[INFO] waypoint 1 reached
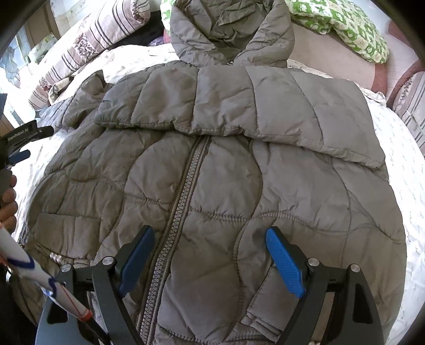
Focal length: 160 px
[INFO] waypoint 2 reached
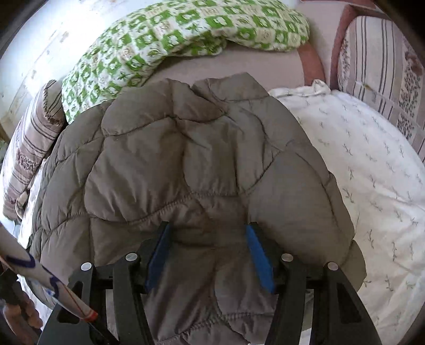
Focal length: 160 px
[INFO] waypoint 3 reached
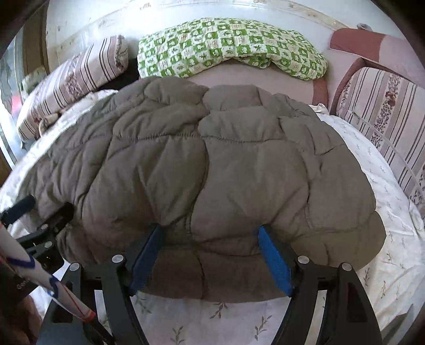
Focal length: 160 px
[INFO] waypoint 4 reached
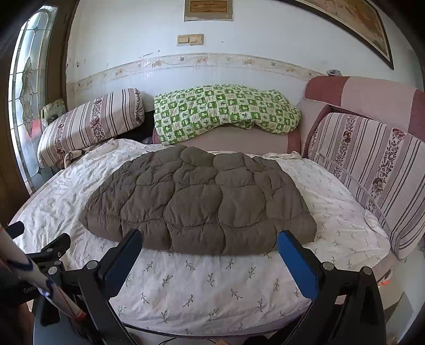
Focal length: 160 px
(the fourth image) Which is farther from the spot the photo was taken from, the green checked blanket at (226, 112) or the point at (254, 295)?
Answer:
the green checked blanket at (226, 112)
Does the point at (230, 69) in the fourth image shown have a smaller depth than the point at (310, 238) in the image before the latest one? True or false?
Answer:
false
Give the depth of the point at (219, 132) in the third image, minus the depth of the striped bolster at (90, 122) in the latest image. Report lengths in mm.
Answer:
-511 millimeters
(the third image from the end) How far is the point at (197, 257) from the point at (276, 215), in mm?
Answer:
approx. 61 millimeters
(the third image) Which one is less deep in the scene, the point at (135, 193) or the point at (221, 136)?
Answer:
the point at (135, 193)
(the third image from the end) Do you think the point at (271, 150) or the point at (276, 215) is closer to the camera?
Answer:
the point at (276, 215)
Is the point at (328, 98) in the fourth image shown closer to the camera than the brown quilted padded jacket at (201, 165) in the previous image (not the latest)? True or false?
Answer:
false
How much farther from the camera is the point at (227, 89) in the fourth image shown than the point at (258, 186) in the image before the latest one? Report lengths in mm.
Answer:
591 millimeters
